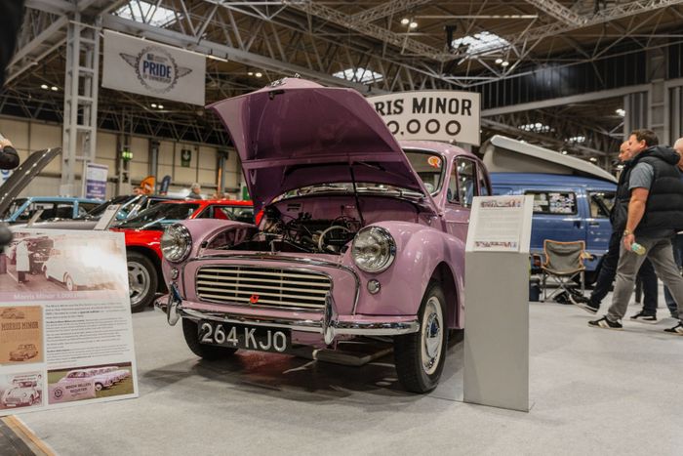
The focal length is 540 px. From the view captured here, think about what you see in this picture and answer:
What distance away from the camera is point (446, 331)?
135 inches

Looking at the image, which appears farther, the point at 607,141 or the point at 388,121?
the point at 607,141

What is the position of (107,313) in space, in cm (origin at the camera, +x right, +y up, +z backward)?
(-125, -46, -288)

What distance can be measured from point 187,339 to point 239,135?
1.50m

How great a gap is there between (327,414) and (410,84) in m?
17.7

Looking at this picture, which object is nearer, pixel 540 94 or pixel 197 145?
pixel 540 94

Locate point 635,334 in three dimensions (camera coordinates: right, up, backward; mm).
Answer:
(2815, -1018, -5160)

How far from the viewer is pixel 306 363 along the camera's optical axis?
12.7 ft

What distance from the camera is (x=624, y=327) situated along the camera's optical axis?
5547 mm

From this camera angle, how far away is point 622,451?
2.39 metres

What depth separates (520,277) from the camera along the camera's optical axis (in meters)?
2.89

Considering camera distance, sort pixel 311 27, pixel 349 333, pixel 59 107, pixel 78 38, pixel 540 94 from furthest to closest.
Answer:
pixel 59 107, pixel 540 94, pixel 311 27, pixel 78 38, pixel 349 333

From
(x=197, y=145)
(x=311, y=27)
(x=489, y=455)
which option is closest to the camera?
(x=489, y=455)

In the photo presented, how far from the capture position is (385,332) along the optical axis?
278 cm

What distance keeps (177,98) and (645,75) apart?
1505cm

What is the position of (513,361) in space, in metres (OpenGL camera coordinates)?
(0.94, -0.73, -2.93)

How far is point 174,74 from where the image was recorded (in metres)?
12.3

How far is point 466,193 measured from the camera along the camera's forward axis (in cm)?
458

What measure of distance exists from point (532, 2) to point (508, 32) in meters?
4.45

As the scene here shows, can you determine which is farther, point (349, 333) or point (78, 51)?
point (78, 51)

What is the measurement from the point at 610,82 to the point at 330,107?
18.5 m

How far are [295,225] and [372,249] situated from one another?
1.27 m

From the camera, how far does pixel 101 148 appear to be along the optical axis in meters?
29.3
